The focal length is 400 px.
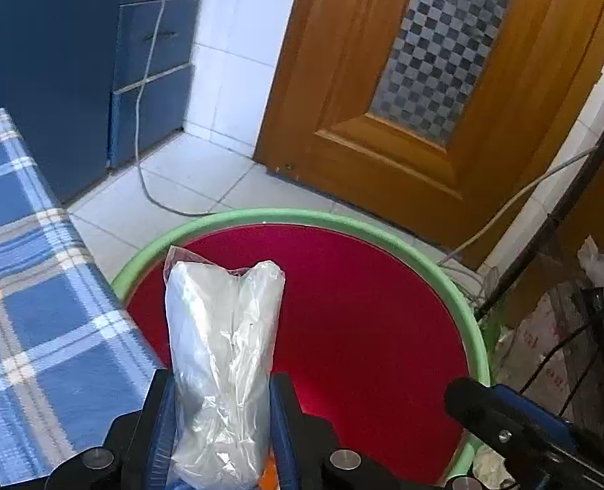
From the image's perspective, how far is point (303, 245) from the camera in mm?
323

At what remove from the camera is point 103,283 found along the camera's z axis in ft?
0.59

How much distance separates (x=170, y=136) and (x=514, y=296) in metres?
1.19

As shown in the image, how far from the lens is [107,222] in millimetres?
971

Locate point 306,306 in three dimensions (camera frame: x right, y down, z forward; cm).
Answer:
(0.5, 5.5, 36.3)

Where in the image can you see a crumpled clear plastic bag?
(224, 373)

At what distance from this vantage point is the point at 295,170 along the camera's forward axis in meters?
1.29

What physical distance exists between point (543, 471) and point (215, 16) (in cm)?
131.9

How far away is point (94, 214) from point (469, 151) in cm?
108.0

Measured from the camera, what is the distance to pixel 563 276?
0.48 metres

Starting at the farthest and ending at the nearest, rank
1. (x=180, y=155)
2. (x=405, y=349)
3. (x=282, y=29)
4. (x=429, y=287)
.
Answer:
1. (x=180, y=155)
2. (x=282, y=29)
3. (x=405, y=349)
4. (x=429, y=287)

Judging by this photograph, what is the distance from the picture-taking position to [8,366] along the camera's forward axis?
0.432ft

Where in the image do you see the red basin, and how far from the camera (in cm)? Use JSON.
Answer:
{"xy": [365, 327], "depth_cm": 34.9}

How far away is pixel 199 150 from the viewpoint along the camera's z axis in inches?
52.20

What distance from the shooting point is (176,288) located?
0.11 meters

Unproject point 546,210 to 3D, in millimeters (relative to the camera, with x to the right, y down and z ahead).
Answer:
(793, -124, 1117)

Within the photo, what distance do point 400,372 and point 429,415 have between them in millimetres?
54

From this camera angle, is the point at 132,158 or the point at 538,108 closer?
the point at 538,108

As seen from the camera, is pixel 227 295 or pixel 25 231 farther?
pixel 25 231
